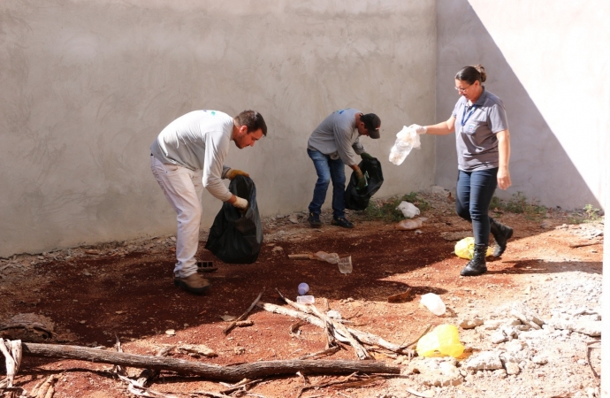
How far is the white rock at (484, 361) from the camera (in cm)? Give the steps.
Edges: (466, 363), (502, 363)
True span ~ 22.2 cm
Span in the image = 502 - 466 = 36 px
Focal length ~ 650 px
Distance from the camera = focal length * true span / span in the image = 650 * 22.2 / 36 = 400.8 cm
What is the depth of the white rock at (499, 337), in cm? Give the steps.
Edges: (491, 341), (507, 336)
True span ~ 11.5 cm
Span in the image = sqrt((507 - 491)**2 + (341 - 336)**2) = 17 px
Distance from the camera = focal length * true span / span in the image = 650 * 11.5 / 17 = 439.7 cm
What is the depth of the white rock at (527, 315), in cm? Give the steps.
Edges: (512, 306), (541, 326)
True span ~ 26.5 cm
Span in the image = sqrt((541 - 512)**2 + (326 - 306)**2) = 35 px
Distance from the camera = focal length * true span / span in the image = 650 * 26.5 / 35 = 492.1 cm
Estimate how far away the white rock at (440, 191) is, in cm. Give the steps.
Edges: (430, 189), (450, 193)
True span ~ 33.9 cm
Span in the image = sqrt((450 - 430)**2 + (193 - 189)**2) = 20 px
Distance from the camera = focal length * true span / span in the image = 650 * 33.9 / 20 = 1101.8 cm
